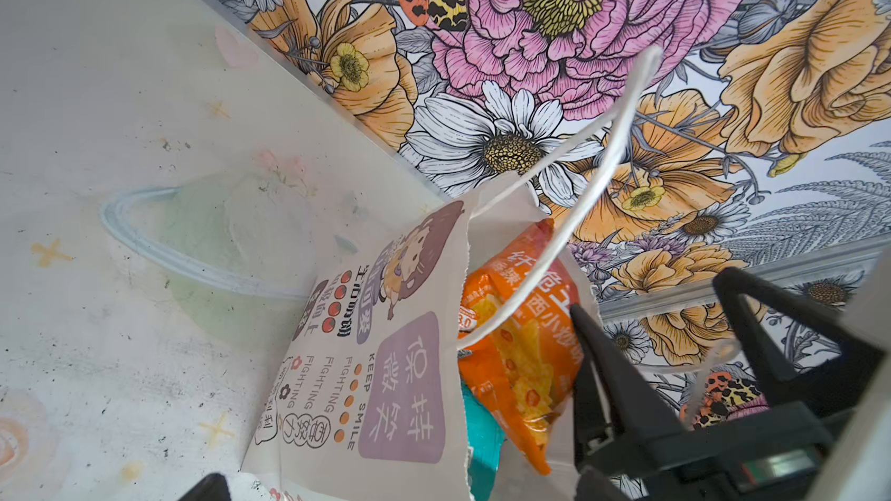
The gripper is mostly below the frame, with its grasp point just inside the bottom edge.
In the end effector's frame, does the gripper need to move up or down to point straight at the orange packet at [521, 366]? down
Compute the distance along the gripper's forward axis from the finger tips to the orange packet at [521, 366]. 10.8 cm
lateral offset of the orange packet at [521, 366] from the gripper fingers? right 7.1 cm
